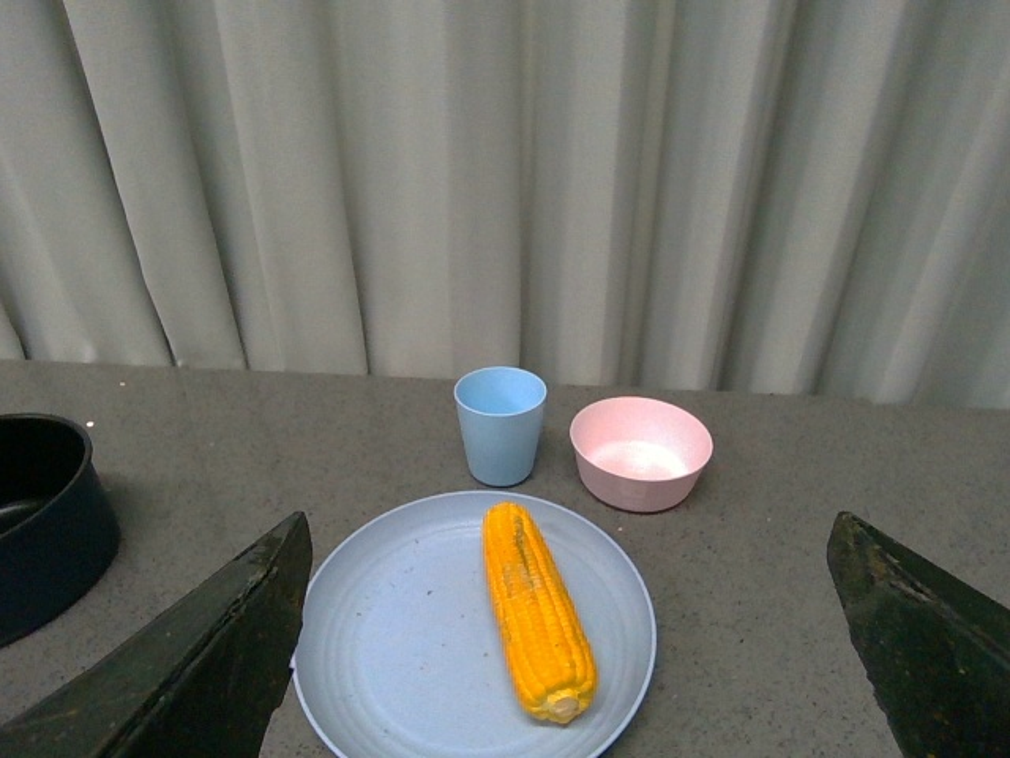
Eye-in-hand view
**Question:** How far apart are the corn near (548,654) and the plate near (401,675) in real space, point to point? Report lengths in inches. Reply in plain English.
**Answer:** From the corn near (548,654) to the plate near (401,675) it is 4.1 in.

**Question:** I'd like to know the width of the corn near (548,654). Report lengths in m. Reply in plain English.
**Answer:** Measured across, the corn near (548,654) comes to 0.045 m.

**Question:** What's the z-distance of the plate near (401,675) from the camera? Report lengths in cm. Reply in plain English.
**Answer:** The plate near (401,675) sits 38.9 cm from the camera.

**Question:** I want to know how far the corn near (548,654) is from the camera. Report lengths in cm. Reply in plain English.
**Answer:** The camera sees the corn near (548,654) at a depth of 34.6 cm.

